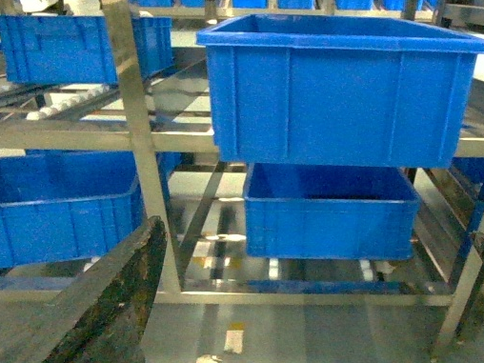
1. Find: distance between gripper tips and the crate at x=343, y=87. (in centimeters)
39.0
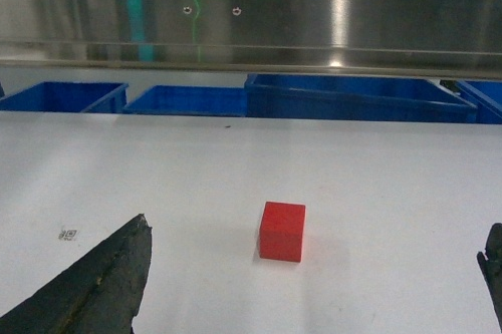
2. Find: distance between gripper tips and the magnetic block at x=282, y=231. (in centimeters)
22.9
